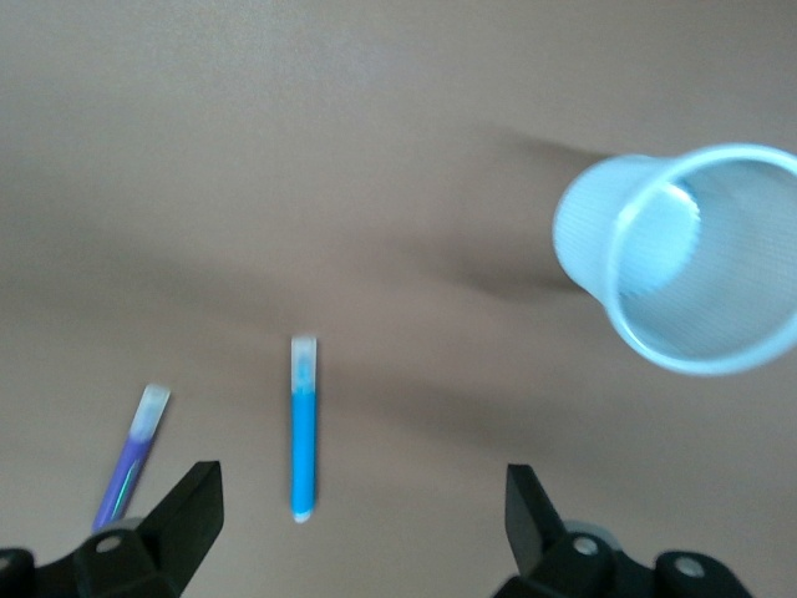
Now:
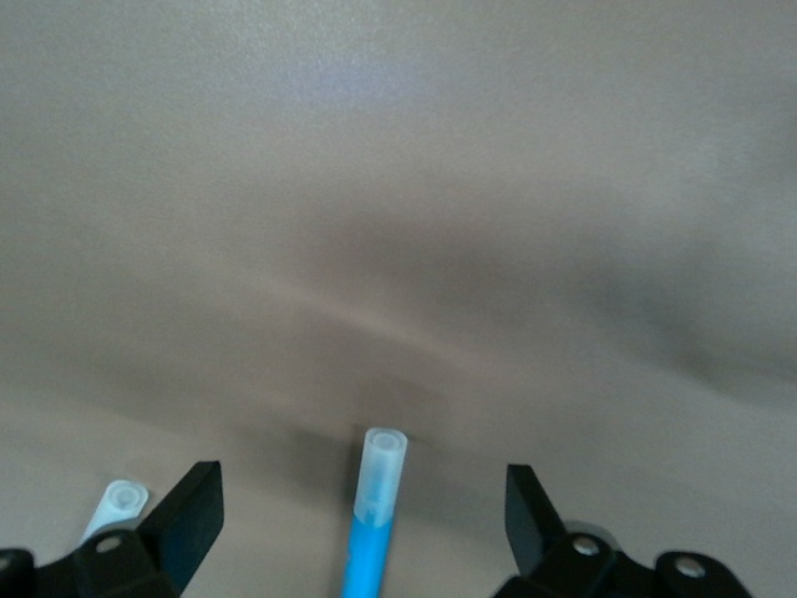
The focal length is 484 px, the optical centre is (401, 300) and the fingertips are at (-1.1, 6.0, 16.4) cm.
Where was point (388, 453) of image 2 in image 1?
[305, 348]
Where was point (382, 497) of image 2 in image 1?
[306, 376]
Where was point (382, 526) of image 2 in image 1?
[309, 396]
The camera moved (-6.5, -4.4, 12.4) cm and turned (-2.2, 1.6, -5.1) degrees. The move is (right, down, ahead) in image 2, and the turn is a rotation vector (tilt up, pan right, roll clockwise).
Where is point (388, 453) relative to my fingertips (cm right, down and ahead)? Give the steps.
Same point in image 1: (305, 348)
Lens distortion: small
With the camera's turn undone = (305, 348) rotated by (2.2, -1.6, 5.1) degrees = (288, 320)
Parallax in y = 320 - 453 = -133 px
Pixels from centre = 320 - 300 = 20 px
Depth = (focal length × move down - pixels from centre × move ahead) / parallax = (484 × (-4.4) - 20 × 12.4) / (-133) = (-2129.6 - 248) / (-133) = -2377.6 / (-133) = 17.9 cm
Right of the camera = (x - centre x) × depth / focal length = (388 - 401) × 17.9 / 484 = -0.5 cm
Down from the camera = (y - centre y) × depth / focal length = (453 - 300) × 17.9 / 484 = 5.7 cm
From the fingertips = (right, down, depth) - fingertips = (-0.5, 5.7, 17.9) - (-1.1, 6.0, 16.4) = (0.6, -0.3, 1.5) cm
Between the fingers? no
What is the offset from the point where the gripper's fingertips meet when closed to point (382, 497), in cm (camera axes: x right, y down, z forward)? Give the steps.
Same point in image 1: (306, 376)
Lens distortion: small
With the camera's turn undone = (306, 376) rotated by (2.2, -1.6, 5.1) degrees = (287, 348)
Parallax in y = 348 - 497 = -149 px
Pixels from centre = 348 - 300 = 48 px
Depth = (focal length × move down - pixels from centre × move ahead) / parallax = (484 × (-4.4) - 48 × 12.4) / (-149) = (-2129.6 - 595.2) / (-149) = -2724.8 / (-149) = 18.3 cm
Right of the camera = (x - centre x) × depth / focal length = (382 - 401) × 18.3 / 484 = -0.7 cm
Down from the camera = (y - centre y) × depth / focal length = (497 - 300) × 18.3 / 484 = 7.4 cm
From the fingertips = (right, down, depth) - fingertips = (-0.7, 7.4, 18.3) - (-1.1, 6.0, 16.4) = (0.4, 1.4, 1.9) cm
Between the fingers? no
